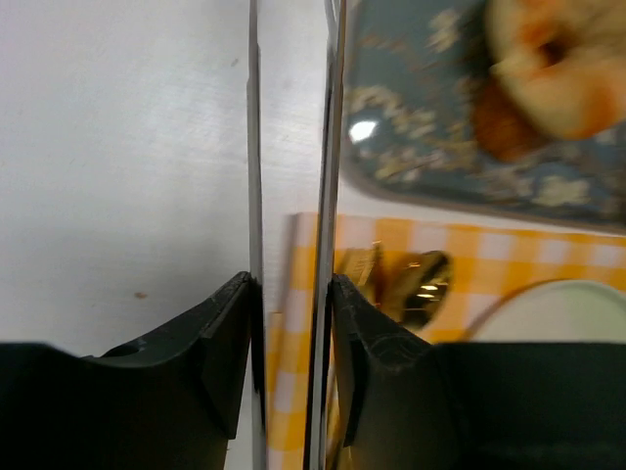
The sideways correction needed to align the end effector with the white plate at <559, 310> is 7.8 inches to the right.
Distance from the claw tips to the yellow checked cloth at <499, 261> is estimated at 7.3 inches.
To reach the round bun at <558, 49>, the hand has to go right.
Looking down the gripper's axis, the fingertips are behind the round bun at <558, 49> by 6.0 inches.
